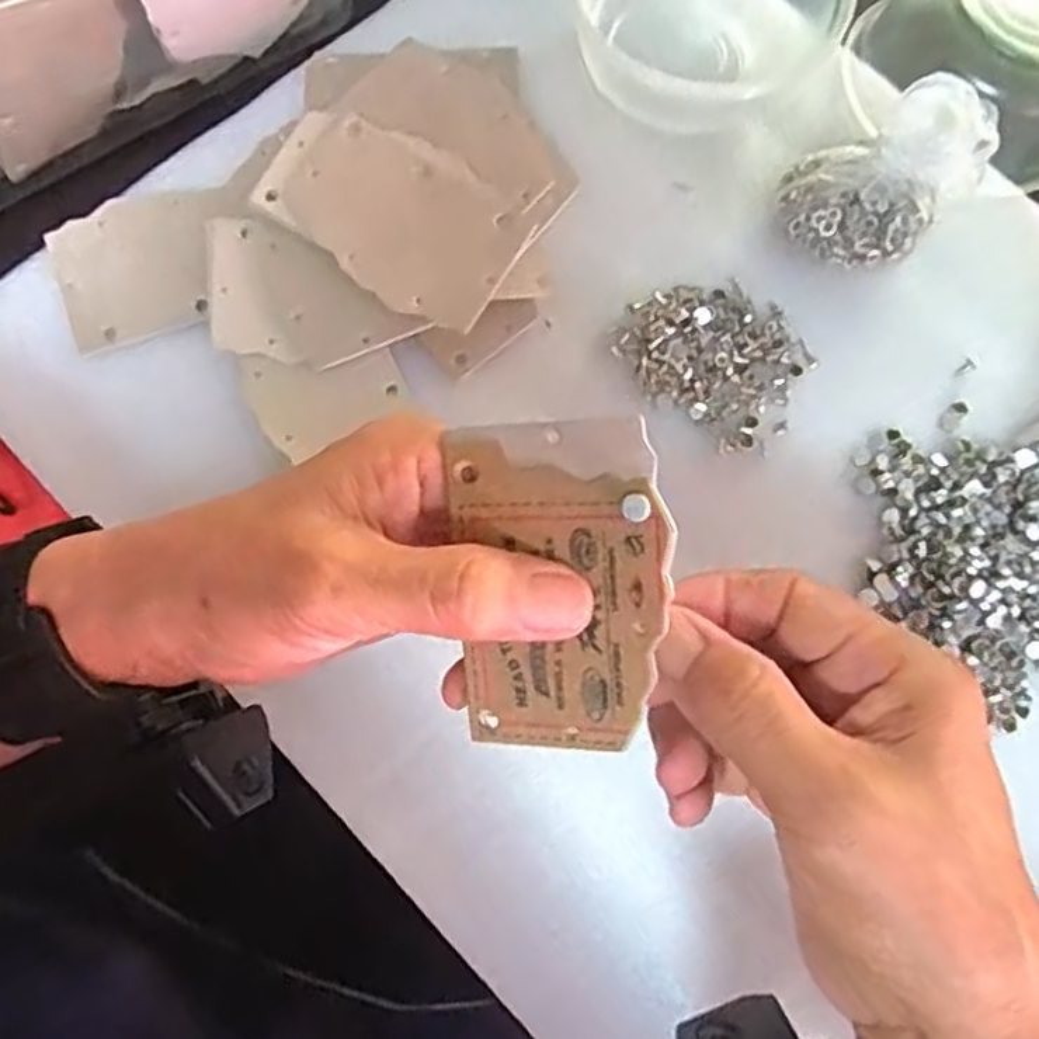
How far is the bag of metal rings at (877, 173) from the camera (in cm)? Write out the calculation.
Edge pixels: (791, 245), (995, 107)
Real span ≈ 9.6 cm
Span in pixels = sqrt((995 - 791)^2 + (245 - 107)^2) = 246 px
Focal length ≈ 860 px
Depth = focal length * real span / span in pixels = 860 * 9.6 / 246 = 33.6 cm
